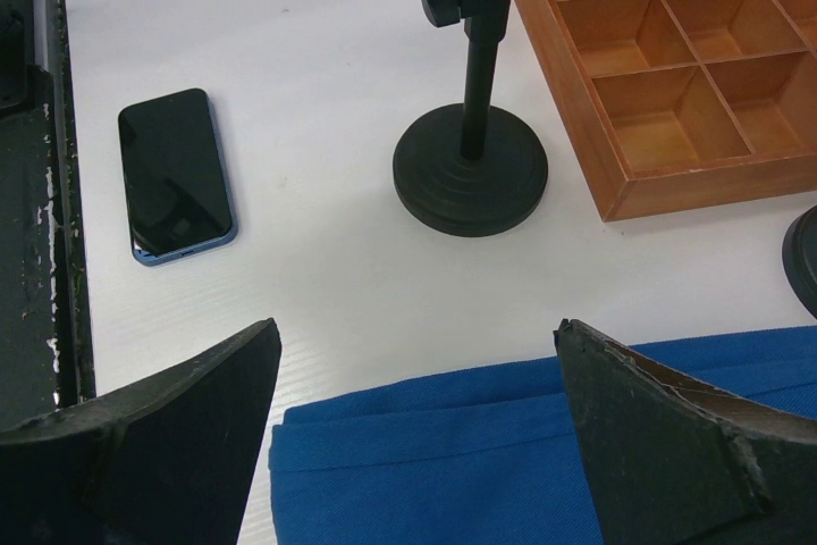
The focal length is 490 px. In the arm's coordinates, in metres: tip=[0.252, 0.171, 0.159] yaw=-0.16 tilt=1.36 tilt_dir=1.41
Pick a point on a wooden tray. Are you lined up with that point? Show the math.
Wooden tray: pixel (729, 187)
Going straight down, the gripper lands at: (417, 409)
Error right in the image ~ 0.210 m
Error up in the image ~ 0.148 m
Image right, in the arm's axes = (cos(yaw), sin(yaw)) = (cos(-0.16), sin(-0.16)) = (0.987, -0.159)
Image up, in the arm's axes = (-sin(yaw), cos(yaw)) = (0.159, 0.987)
Move = error right * image right + error up * image up = 0.210 * (0.987, -0.159) + 0.148 * (0.159, 0.987) = (0.231, 0.113) m
New position = tip + move = (0.252, 0.171) + (0.231, 0.113) = (0.483, 0.284) m
Distance to move = sqrt(0.231**2 + 0.113**2) = 0.257 m
Lined up (within 0.02 m)? 0.257 >= 0.02, so no
